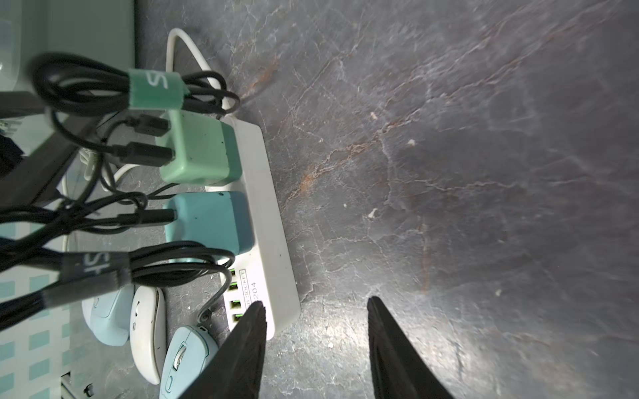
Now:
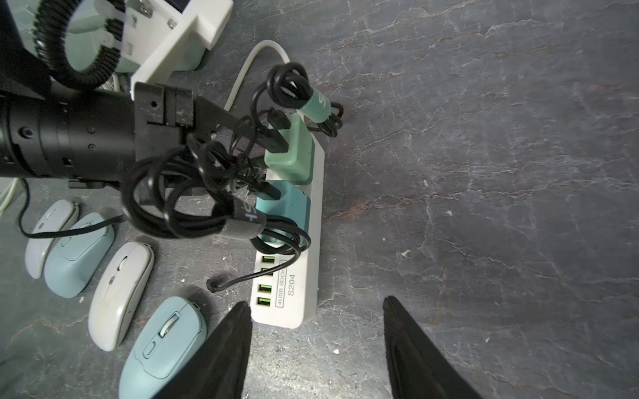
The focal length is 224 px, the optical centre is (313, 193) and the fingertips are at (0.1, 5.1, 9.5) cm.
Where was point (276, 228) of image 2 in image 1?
[163, 259]
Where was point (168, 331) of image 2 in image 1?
[180, 362]
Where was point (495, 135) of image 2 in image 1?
[446, 4]
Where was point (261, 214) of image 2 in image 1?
[119, 257]
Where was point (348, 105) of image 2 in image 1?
[268, 61]
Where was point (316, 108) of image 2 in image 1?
[157, 96]
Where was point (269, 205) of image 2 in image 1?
[171, 229]
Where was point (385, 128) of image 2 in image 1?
[312, 68]
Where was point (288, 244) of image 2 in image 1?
[204, 268]
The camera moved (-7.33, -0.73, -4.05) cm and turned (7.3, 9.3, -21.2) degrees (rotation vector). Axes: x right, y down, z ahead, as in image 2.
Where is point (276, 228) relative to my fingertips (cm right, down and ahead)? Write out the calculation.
Same point in image 1: (163, 259)
Lens distortion: small
Without the rotation = (163, 259) rotated by (-7.3, -9.3, 21.2) degrees = (74, 225)
Parallax in x = 74 - 276 = -202 px
Pixels from centre = 74 - 313 = -239 px
Depth = (focal length × move right - pixels from centre × move ahead) / parallax = (224 × (-7.33) - (-239) × (-4.05)) / (-202) = (-1641.92 - 967.95) / (-202) = -2609.87 / (-202) = 12.9 cm
Right of the camera = (x - centre x) × depth / focal length = (276 - 313) × 12.9 / 224 = -2.1 cm
Down from the camera = (y - centre y) × depth / focal length = (228 - 193) × 12.9 / 224 = 2.0 cm
Offset = (right, down, depth) - fingertips = (-2.1, 2.0, 12.9) - (0.1, 5.1, 9.5) = (-2.2, -3.1, 3.4) cm
Between the fingers? no
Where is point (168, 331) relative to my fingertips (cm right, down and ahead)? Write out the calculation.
Same point in image 1: (180, 362)
Lens distortion: small
Without the rotation = (180, 362) rotated by (-7.3, -9.3, 21.2) degrees = (30, 357)
Parallax in x = 30 - 168 = -138 px
Pixels from centre = 30 - 313 = -283 px
Depth = (focal length × move right - pixels from centre × move ahead) / parallax = (224 × (-7.33) - (-283) × (-4.05)) / (-138) = (-1641.92 - 1146.15) / (-138) = -2788.07 / (-138) = 20.2 cm
Right of the camera ≈ -13.1 cm
Down from the camera ≈ 11.7 cm
Offset = (right, down, depth) - fingertips = (-13.1, 11.7, 20.2) - (0.1, 5.1, 9.5) = (-13.2, 6.6, 10.7) cm
Between the fingers? no
